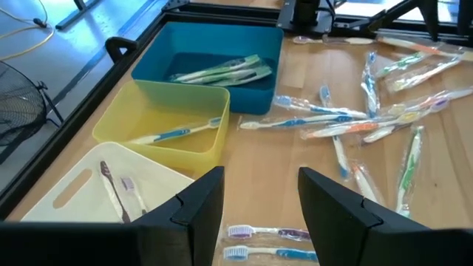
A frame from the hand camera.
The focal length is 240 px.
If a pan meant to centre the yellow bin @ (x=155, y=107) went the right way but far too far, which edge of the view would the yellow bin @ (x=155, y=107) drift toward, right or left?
right

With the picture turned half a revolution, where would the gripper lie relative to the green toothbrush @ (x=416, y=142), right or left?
right

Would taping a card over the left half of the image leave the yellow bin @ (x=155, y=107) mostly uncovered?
no

